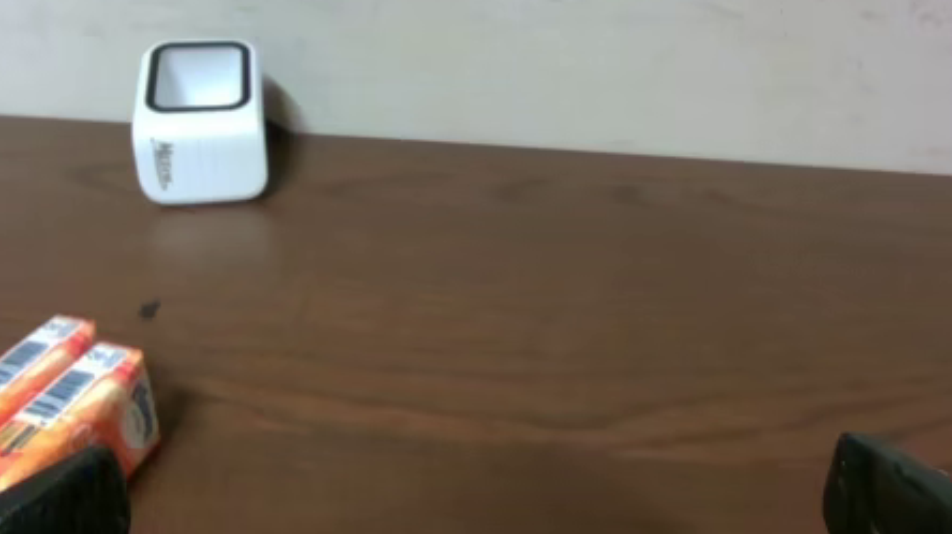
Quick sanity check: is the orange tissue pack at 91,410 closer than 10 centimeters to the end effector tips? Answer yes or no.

no

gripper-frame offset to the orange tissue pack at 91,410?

14.0 centimeters left, 9.1 centimeters down, 13.7 centimeters forward

